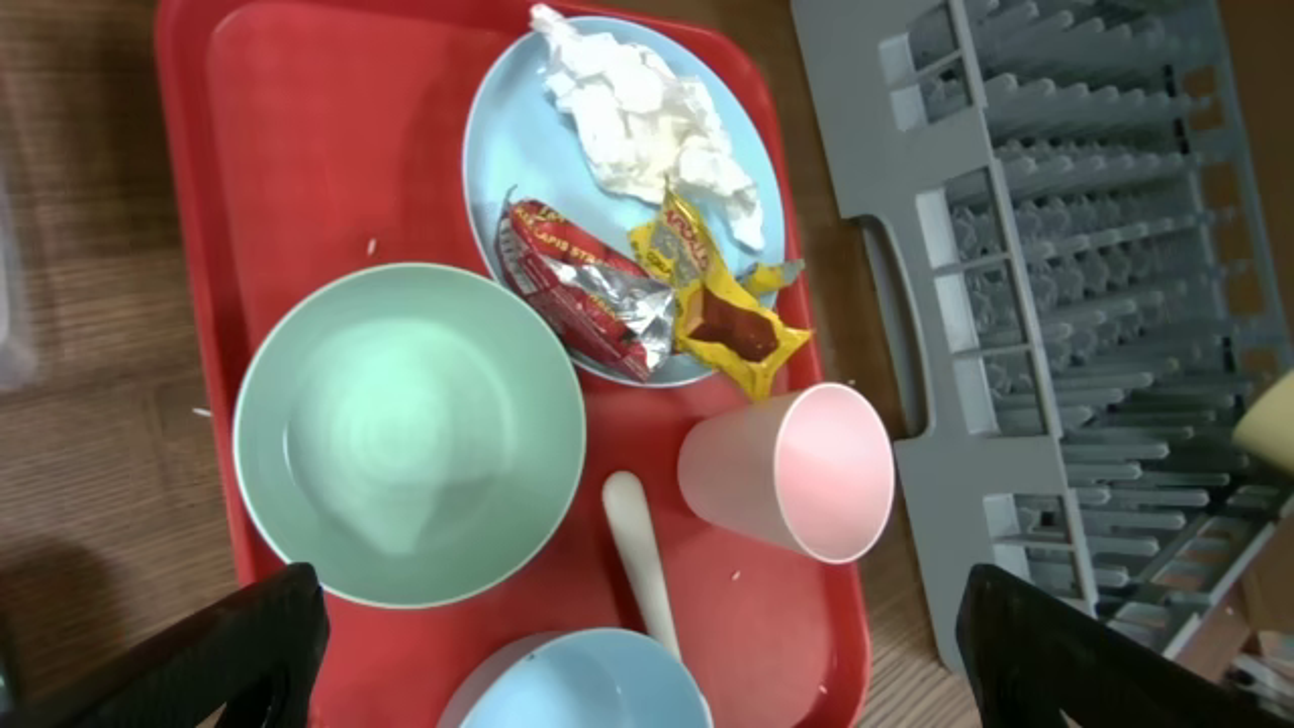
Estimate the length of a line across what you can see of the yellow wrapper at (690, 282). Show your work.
Real size ~ 9.7 cm
Edge pixels: (640, 228), (775, 373)
Apparent size = sqrt((775 - 640)**2 + (373 - 228)**2) = 198 px
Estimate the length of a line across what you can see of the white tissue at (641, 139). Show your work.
Real size ~ 6.2 cm
Edge pixels: (620, 194), (670, 70)
Apparent size = sqrt((670 - 620)**2 + (194 - 70)**2) = 134 px
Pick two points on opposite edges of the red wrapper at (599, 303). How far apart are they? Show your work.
Real size ~ 8.7 cm
Edge pixels: (497, 237), (670, 349)
Apparent size = sqrt((670 - 497)**2 + (349 - 237)**2) = 206 px
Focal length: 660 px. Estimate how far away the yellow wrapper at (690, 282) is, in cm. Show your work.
Distance from the camera = focal length * real size / apparent size = 660 * 9.7 / 198 = 32.3 cm
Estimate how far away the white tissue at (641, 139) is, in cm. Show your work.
Distance from the camera = focal length * real size / apparent size = 660 * 6.2 / 134 = 30.5 cm
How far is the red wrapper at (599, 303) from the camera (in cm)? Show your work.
Distance from the camera = focal length * real size / apparent size = 660 * 8.7 / 206 = 27.9 cm
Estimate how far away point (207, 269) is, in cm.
22.6
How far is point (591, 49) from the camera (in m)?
0.296
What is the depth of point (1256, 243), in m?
0.626
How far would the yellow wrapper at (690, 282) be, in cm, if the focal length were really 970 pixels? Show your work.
Distance from the camera = focal length * real size / apparent size = 970 * 9.7 / 198 = 47.5 cm
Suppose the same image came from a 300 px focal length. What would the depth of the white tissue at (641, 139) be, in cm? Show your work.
Distance from the camera = focal length * real size / apparent size = 300 * 6.2 / 134 = 13.9 cm
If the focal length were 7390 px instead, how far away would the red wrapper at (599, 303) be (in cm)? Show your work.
Distance from the camera = focal length * real size / apparent size = 7390 * 8.7 / 206 = 312.1 cm
